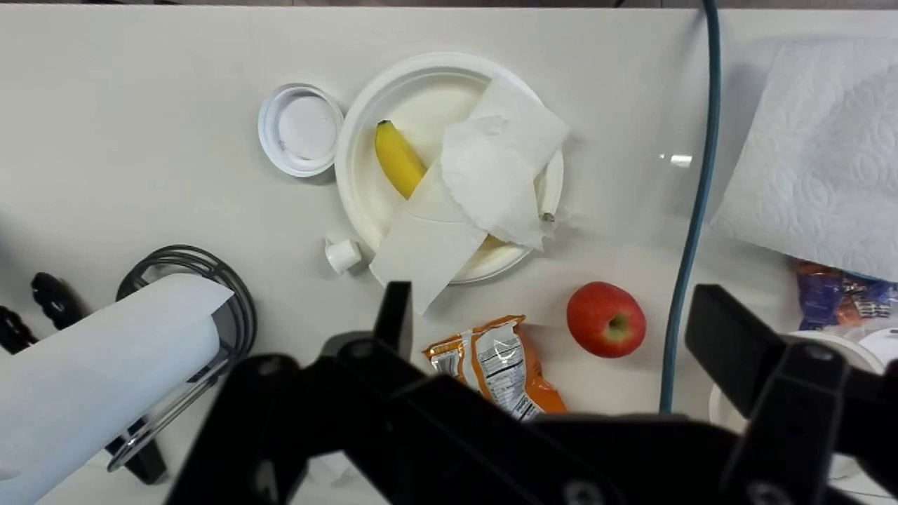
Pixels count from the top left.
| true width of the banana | 36 mm. |
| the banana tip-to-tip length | 68 mm. |
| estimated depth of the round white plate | 506 mm. |
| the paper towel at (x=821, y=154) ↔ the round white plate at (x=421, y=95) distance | 345 mm. |
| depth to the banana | 497 mm. |
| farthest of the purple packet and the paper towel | The purple packet. |
